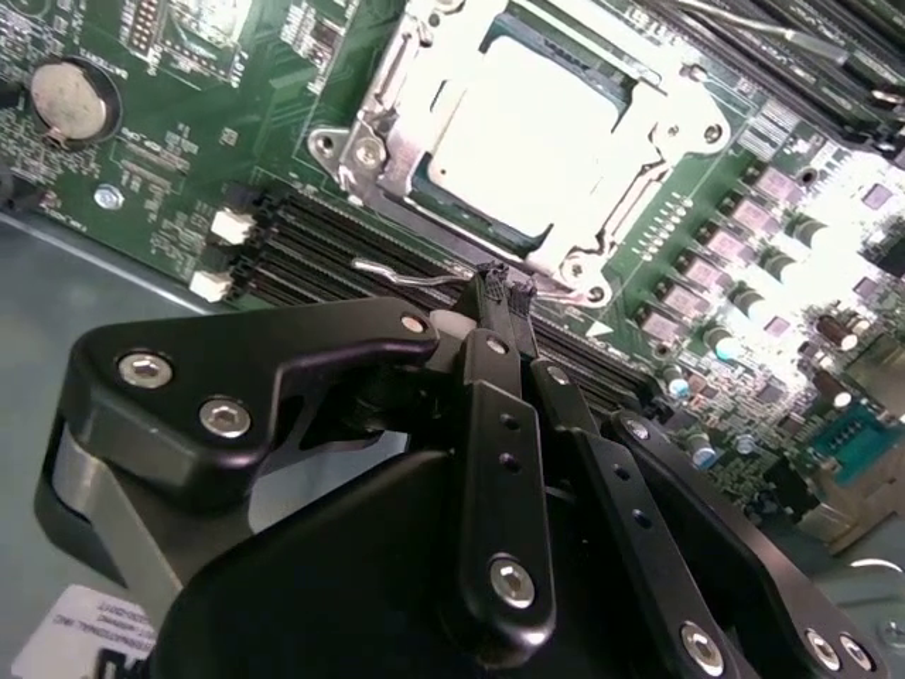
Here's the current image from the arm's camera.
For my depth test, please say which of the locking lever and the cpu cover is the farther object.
The locking lever.
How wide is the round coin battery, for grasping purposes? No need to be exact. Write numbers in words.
Twenty-five millimetres.
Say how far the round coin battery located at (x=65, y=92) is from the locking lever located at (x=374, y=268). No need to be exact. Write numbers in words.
Ninety-five millimetres.
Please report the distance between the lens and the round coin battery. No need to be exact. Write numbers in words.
One hundred fifty millimetres.
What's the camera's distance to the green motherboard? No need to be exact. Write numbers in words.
One hundred sixty-seven millimetres.
